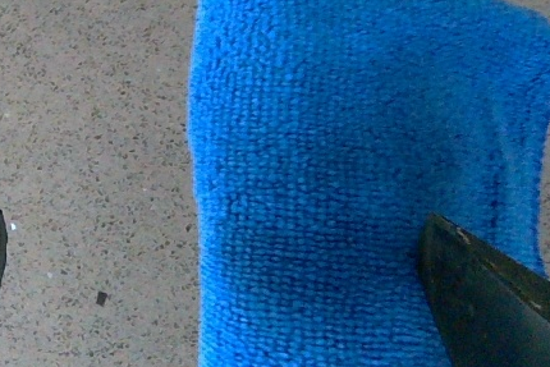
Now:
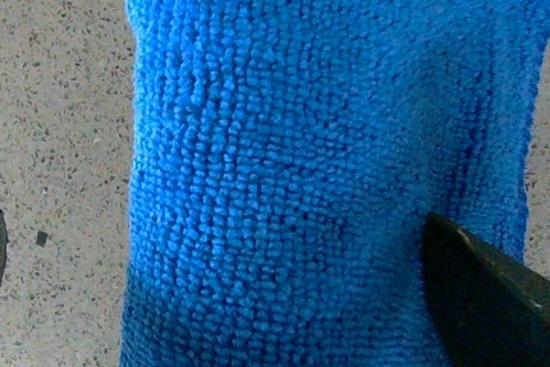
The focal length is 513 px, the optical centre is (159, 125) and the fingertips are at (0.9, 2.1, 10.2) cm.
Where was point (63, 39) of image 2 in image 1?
[122, 114]
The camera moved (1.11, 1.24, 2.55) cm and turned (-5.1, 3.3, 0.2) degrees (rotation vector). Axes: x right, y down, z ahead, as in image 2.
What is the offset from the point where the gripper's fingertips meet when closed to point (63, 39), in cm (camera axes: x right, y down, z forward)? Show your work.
In image 1: (122, 114)
Lens distortion: small
Corrected for the turn = (122, 114) rotated by (5.1, -3.3, -0.2) degrees = (92, 68)
Disparity in x = 92 - 63 = 29 px
Pixels from centre = 92 - 159 = -67 px
Depth = (focal length * move right - pixels from centre * move ahead) / disparity = (513 * 1.11 - (-67) * 2.55) / 29 = (569.43 - (-170.85)) / 29 = 740.28 / 29 = 25.5 cm
Right of the camera = (x - centre x) * depth / focal length = (63 - 159) * 25.5 / 513 = -4.8 cm
Down from the camera = (y - centre y) * depth / focal length = (39 - 125) * 25.5 / 513 = -4.3 cm
Offset = (right, down, depth) - fingertips = (-4.8, -4.3, 25.5) - (0.9, 2.1, 10.2) = (-5.7, -6.4, 15.3) cm
Between the fingers? no
